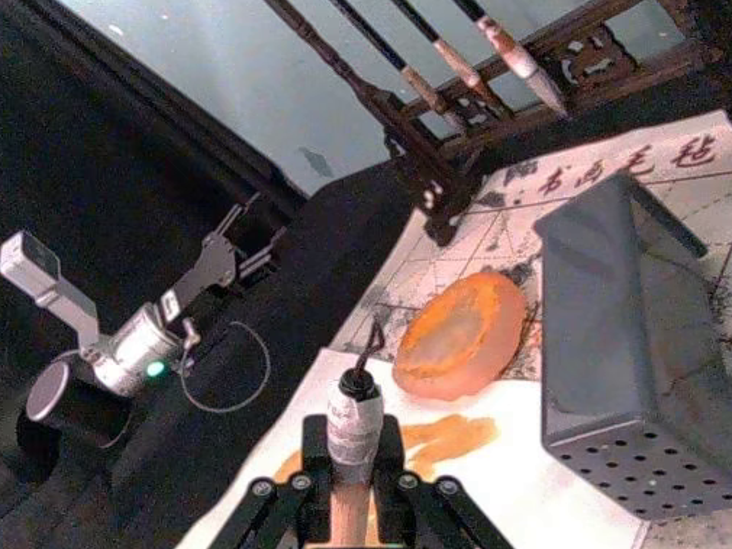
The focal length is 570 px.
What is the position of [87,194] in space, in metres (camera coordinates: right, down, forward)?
(-0.494, -0.142, 0.974)

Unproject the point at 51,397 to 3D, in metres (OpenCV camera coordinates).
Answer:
(-0.283, 0.111, 0.497)

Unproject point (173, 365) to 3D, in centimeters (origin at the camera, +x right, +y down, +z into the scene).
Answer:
(-18.7, 8.8, 54.4)

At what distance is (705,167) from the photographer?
31.6 centimetres

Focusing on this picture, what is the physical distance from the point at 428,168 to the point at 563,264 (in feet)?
0.819

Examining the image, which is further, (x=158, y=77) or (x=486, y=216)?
(x=158, y=77)

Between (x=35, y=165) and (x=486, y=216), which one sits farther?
(x=35, y=165)

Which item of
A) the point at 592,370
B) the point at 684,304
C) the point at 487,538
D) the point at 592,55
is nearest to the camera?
the point at 487,538

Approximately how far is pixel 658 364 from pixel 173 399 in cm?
81.5

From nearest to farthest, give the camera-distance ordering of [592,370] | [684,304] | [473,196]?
[592,370]
[684,304]
[473,196]

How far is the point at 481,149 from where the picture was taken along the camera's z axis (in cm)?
51.6

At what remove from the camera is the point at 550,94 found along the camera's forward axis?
0.342 metres

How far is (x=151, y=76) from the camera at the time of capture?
1009 millimetres

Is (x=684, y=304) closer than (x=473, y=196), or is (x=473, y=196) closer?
(x=684, y=304)

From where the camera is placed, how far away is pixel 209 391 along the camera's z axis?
764 millimetres

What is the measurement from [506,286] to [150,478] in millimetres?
583

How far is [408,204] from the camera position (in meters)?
0.629

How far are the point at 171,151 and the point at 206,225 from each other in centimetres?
15.2

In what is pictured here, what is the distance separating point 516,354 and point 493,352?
0.049 ft

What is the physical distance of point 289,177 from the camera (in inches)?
43.24

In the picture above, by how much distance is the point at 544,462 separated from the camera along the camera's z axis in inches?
10.95

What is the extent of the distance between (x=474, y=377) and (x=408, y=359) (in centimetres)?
5.6

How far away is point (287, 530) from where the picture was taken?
0.447 feet
